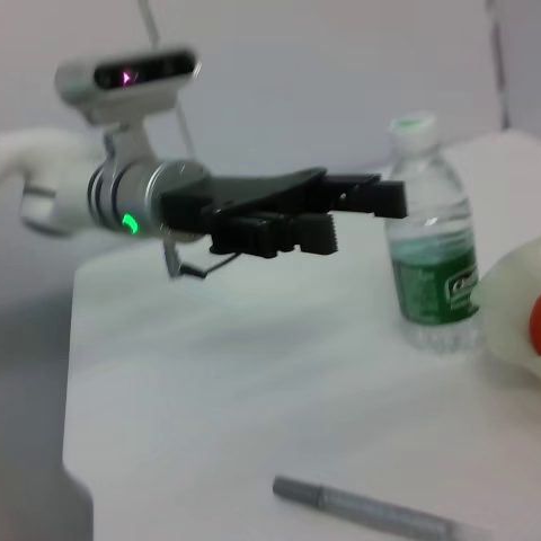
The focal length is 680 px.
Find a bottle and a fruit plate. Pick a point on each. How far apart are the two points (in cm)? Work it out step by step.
Bottle: at (432, 254), depth ~ 47.7 cm
Fruit plate: at (507, 293), depth ~ 49.3 cm
Difference across the image ~ 6.5 cm
Depth difference = 49.3 - 47.7 = 1.6 cm
Distance = sqrt(difference across the image**2 + depth difference**2) = sqrt(6.5**2 + 1.6**2) = 6.7 cm
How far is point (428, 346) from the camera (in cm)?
52.0
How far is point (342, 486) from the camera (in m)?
0.430
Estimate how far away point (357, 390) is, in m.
0.507
